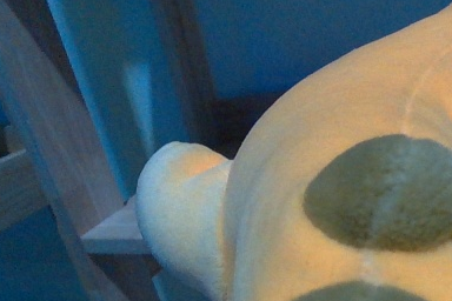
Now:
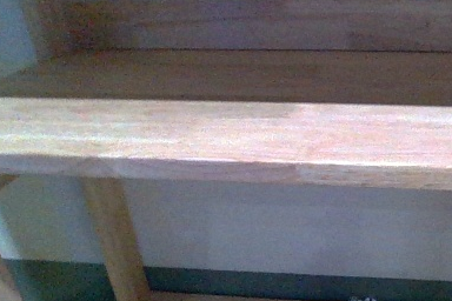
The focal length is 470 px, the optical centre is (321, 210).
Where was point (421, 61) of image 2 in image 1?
out of view
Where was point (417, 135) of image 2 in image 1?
out of view
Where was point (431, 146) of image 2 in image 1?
out of view
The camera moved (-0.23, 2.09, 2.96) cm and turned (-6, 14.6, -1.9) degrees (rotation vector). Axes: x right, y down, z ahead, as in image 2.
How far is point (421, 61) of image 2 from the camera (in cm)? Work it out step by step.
Match in image 1: out of view, so can't triangulate
Depth ≈ 47.9 cm
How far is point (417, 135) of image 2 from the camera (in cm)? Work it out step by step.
Match in image 1: out of view, so can't triangulate
Depth ≈ 32.2 cm
